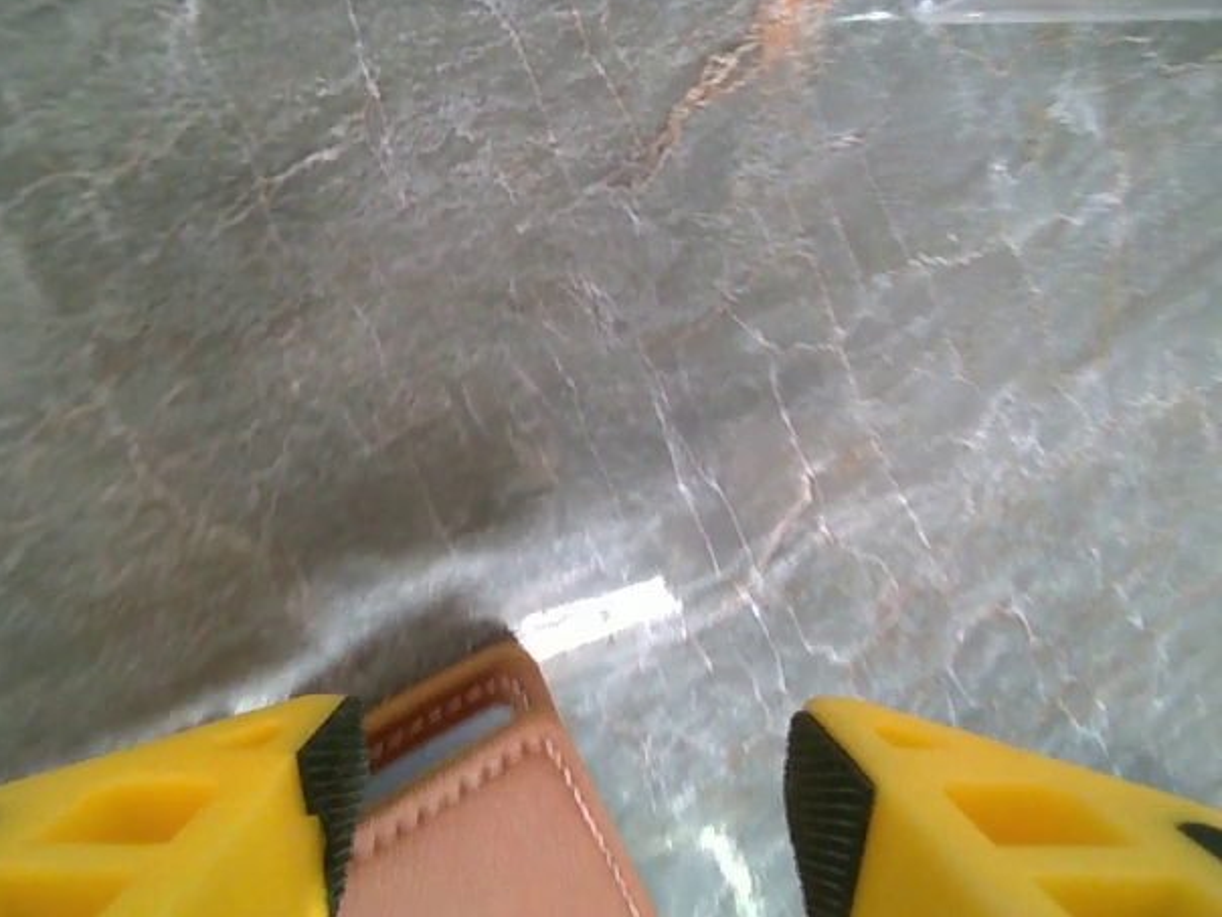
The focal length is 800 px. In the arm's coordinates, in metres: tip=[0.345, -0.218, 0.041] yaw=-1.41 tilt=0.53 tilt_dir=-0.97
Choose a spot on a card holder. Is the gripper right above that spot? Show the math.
Card holder: pixel (486, 824)
Where the gripper would land: (517, 667)
Offset right in the image ≈ -0.010 m
Offset up in the image ≈ -0.014 m
Image right, in the arm's axes = (cos(yaw), sin(yaw)) = (cos(-1.41), sin(-1.41)) = (0.160, -0.987)
Image up, in the arm's axes = (-sin(yaw), cos(yaw)) = (0.987, 0.160)
Move = offset right × image right + offset up × image up = -0.010 × (0.160, -0.987) + (-0.014) × (0.987, 0.160) = (-0.015, 0.008) m
New position = tip + move = (0.345, -0.218) + (-0.015, 0.008) = (0.330, -0.210) m
Distance to move = √((-0.015)² + 0.008²) = 0.017 m
Lined up (within 0.02 m)? 0.017 < 0.02, so yes
